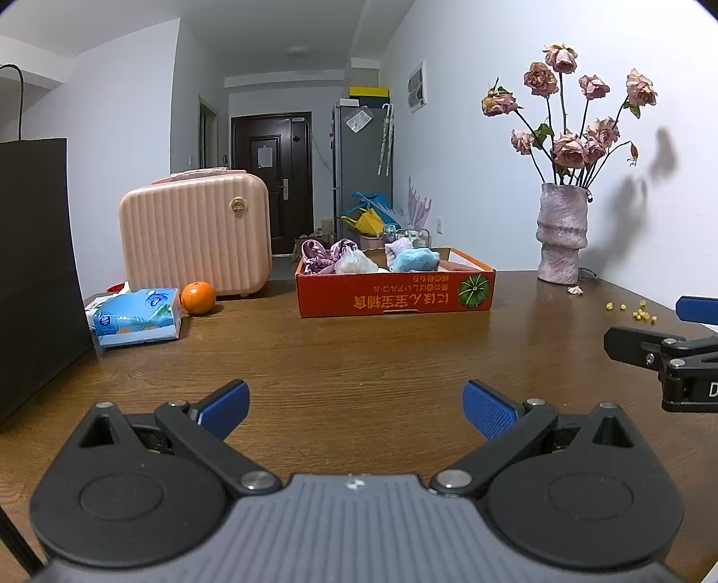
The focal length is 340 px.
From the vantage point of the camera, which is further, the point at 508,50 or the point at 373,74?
the point at 373,74

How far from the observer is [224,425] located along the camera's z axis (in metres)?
0.110

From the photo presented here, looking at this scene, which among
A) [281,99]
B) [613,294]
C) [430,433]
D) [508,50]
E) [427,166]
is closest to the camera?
[430,433]

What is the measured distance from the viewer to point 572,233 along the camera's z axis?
66.6 centimetres

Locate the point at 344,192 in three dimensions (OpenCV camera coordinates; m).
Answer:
(-0.126, -1.037, 3.124)

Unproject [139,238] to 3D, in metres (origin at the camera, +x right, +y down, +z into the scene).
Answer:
(-0.427, -0.122, 0.552)

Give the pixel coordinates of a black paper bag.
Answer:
[34, 268]

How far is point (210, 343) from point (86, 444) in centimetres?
41.0

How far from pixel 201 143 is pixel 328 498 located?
13.773 feet

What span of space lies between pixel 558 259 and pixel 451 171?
1299 mm

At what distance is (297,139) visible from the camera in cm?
449.0

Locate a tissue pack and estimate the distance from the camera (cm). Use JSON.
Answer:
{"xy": [137, 315], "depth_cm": 41.8}

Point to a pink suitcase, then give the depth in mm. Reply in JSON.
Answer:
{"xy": [198, 236], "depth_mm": 577}

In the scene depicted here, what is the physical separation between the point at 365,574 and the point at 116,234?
3.296 metres

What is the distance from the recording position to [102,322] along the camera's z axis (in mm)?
392

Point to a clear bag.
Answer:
(354, 263)

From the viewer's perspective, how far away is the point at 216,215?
573 mm

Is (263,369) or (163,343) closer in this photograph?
(263,369)

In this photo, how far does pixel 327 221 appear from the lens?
189.69 inches

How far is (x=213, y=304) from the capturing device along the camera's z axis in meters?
0.567

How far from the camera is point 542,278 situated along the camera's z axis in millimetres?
753

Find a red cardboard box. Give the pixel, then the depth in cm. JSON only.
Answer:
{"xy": [395, 295], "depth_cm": 53.6}

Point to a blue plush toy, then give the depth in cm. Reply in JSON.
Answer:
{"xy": [415, 258], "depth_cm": 59.9}
